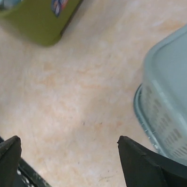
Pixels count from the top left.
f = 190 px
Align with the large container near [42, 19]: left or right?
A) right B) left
B) left
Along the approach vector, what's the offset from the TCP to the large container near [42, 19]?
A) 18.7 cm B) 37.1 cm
B) 37.1 cm
